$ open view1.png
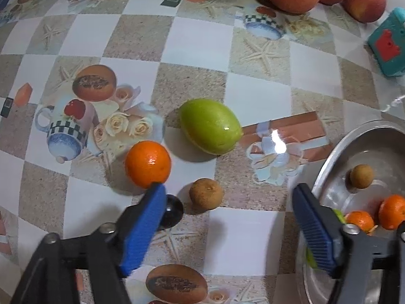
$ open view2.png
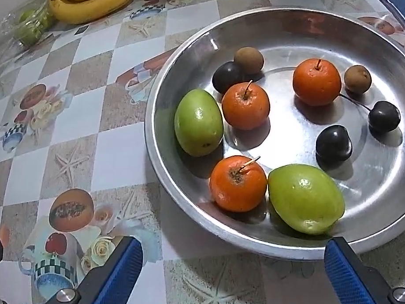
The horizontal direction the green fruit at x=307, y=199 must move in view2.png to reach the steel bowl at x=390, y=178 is right.
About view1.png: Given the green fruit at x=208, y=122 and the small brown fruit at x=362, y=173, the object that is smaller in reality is the small brown fruit.
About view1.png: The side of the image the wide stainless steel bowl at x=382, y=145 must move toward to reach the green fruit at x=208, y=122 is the left.
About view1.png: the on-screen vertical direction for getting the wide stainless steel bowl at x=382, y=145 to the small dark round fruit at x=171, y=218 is down
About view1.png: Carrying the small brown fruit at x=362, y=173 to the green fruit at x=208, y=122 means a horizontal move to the left in the frame.
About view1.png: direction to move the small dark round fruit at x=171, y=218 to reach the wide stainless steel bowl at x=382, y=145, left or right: right
